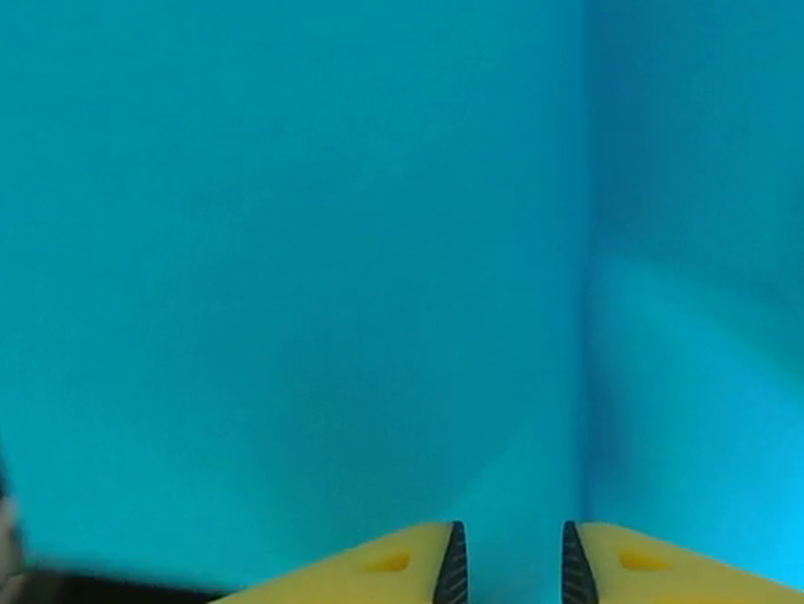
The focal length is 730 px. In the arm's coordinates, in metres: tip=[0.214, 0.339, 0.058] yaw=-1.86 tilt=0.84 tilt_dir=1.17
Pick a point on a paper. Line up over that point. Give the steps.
Paper: at (381, 168)
Spot straight below the gripper: (713, 427)
Offset right in the image ≈ -0.029 m
Offset up in the image ≈ 0.046 m
Image right, in the arm's axes = (cos(yaw), sin(yaw)) = (cos(-1.86), sin(-1.86)) = (-0.285, -0.958)
Image up, in the arm's axes = (-sin(yaw), cos(yaw)) = (0.958, -0.285)
Move = offset right × image right + offset up × image up = -0.029 × (-0.285, -0.958) + 0.046 × (0.958, -0.285) = (0.052, 0.015) m
Target = tip + move = (0.214, 0.339) + (0.052, 0.015) = (0.266, 0.354) m
Distance to move = √(0.052² + 0.015²) = 0.054 m
Lined up to begin with (within 0.02 m)? 0.054 ≥ 0.02, so no
